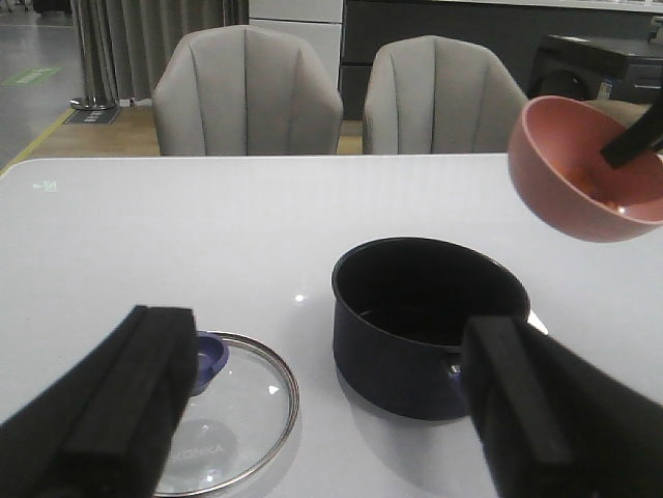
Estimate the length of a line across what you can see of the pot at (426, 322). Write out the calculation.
Real span ≈ 17.2 cm
Edge pixels: (365, 398), (460, 246)
Span in the image = √((460 − 365)² + (398 − 246)²) = 179 px
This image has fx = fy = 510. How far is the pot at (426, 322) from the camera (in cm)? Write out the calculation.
Distance from the camera = focal length × real span ÷ span in the image = 510 × 17.2 ÷ 179 = 49.0 cm
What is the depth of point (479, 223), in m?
0.753
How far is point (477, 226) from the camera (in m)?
0.746
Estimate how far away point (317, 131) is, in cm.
134.9
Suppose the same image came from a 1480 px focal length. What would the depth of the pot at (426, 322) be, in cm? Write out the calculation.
Distance from the camera = focal length × real span ÷ span in the image = 1480 × 17.2 ÷ 179 = 142.2 cm
